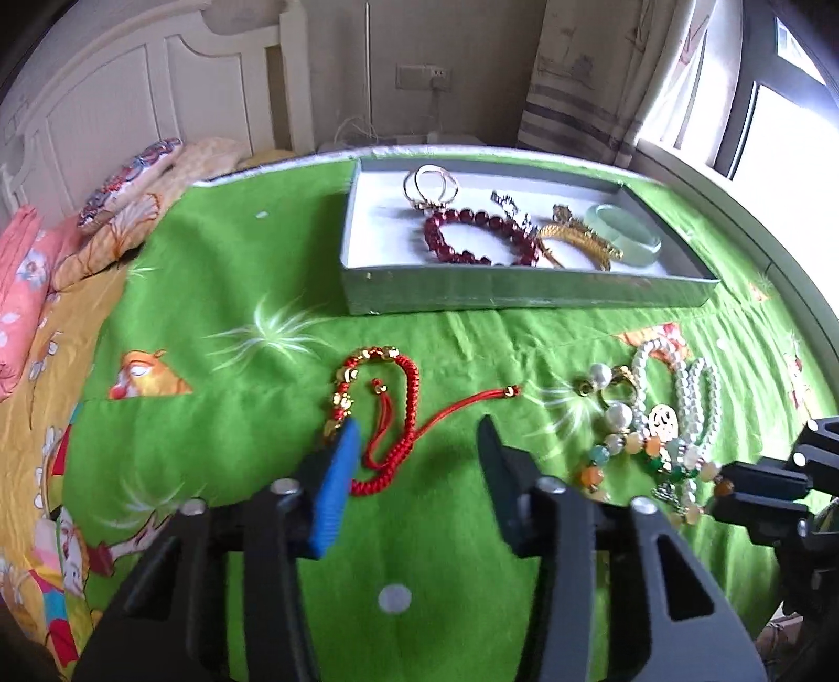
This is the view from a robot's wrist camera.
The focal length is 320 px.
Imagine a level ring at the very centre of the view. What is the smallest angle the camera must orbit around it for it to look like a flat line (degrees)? 51 deg
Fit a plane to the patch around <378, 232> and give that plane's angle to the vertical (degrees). 88 deg
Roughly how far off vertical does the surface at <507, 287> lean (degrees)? 2 deg
